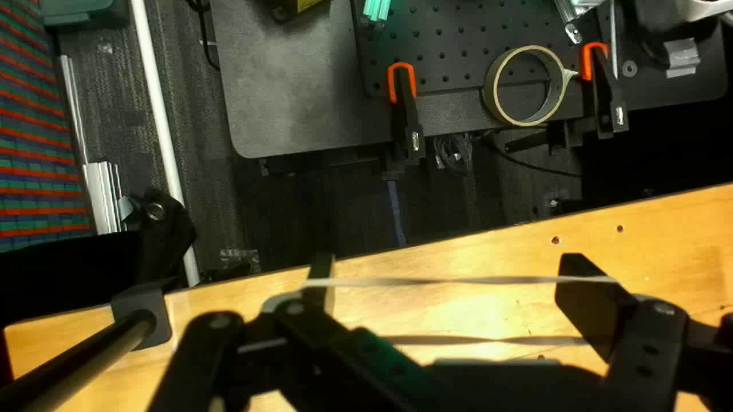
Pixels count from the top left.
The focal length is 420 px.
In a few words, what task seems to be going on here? Unclear; perhaps stretching a pale band
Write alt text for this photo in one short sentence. A robot gripper above a wooden board, with a roll of tape and orange-tipped clamps on a dark table beyond.
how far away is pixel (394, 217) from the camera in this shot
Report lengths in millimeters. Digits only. 1266
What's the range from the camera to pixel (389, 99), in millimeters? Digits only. 496
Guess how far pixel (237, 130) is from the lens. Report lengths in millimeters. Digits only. 477
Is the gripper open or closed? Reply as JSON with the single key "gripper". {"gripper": "open"}
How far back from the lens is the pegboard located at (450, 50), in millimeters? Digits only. 498
